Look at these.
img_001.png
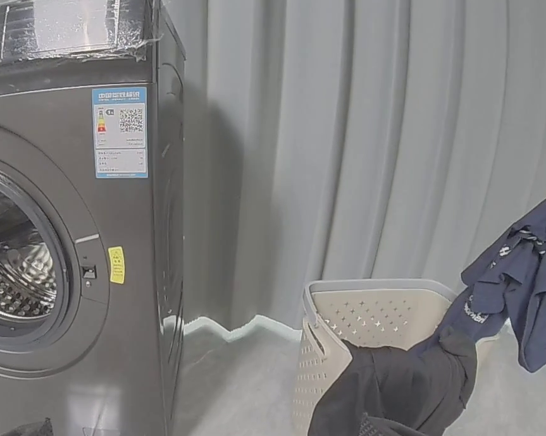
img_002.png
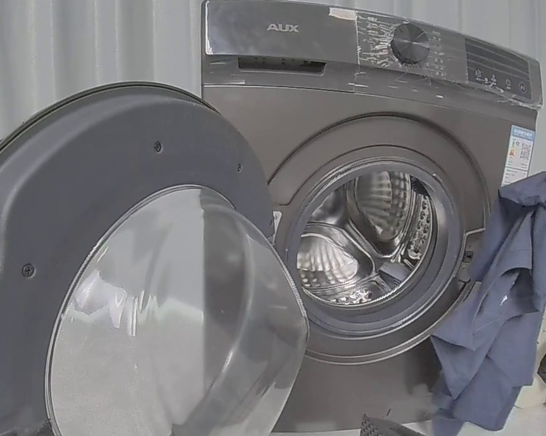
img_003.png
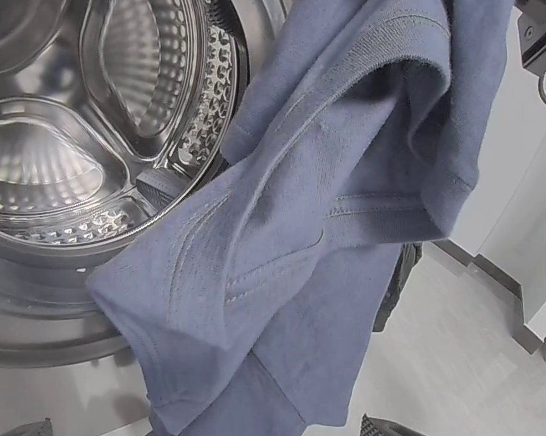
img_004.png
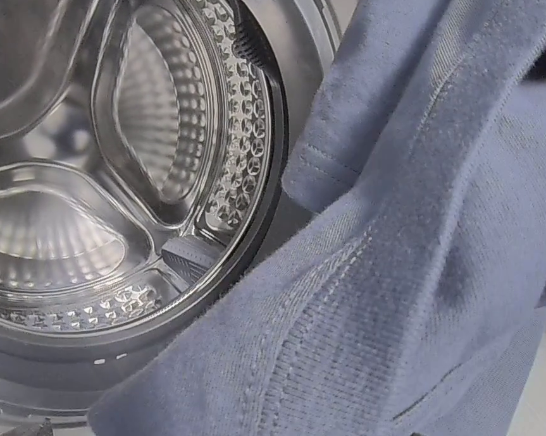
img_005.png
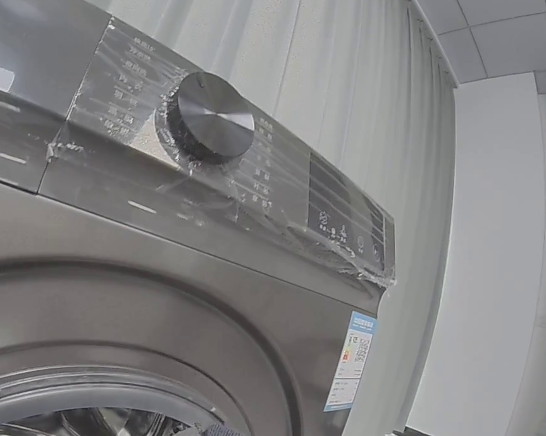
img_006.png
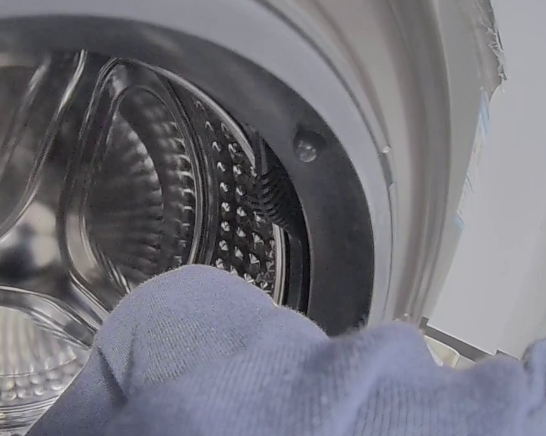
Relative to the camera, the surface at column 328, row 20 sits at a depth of 11 cm.
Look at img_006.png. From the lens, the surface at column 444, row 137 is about 20 cm away.
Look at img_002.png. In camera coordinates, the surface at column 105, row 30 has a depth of 82 cm.
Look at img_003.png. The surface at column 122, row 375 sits 34 cm from the camera.
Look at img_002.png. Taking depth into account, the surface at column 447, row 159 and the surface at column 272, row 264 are 39 cm apart.
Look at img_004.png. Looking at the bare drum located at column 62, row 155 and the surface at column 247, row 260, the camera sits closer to the surface at column 247, row 260.
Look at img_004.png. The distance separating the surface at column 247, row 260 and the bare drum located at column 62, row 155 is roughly 27 cm.
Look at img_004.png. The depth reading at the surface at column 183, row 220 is 52 cm.
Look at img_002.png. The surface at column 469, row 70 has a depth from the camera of 48 cm.
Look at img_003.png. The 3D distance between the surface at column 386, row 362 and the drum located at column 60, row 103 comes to 100 cm.
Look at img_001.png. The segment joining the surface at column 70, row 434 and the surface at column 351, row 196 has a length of 100 cm.
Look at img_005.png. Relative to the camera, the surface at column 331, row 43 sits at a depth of 140 cm.
